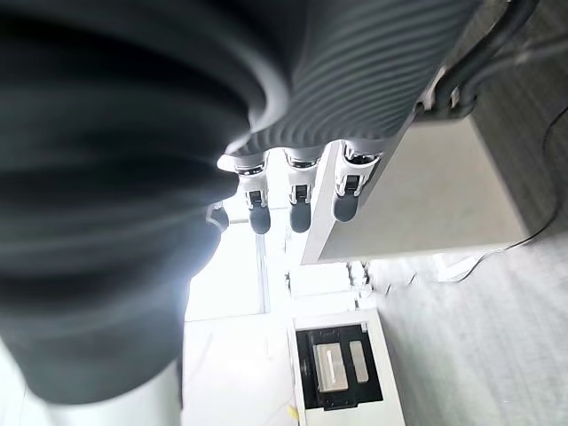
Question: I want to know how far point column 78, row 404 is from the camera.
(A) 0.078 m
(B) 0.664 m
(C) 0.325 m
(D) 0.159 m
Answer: A

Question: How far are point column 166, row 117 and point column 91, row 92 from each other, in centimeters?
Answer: 1.4 cm.

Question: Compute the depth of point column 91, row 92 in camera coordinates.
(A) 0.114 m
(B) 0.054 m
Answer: B

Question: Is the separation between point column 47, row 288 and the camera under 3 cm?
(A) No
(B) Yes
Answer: A

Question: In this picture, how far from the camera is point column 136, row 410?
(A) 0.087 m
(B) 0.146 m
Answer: A

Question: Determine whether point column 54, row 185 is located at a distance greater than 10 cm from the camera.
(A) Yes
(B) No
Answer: B

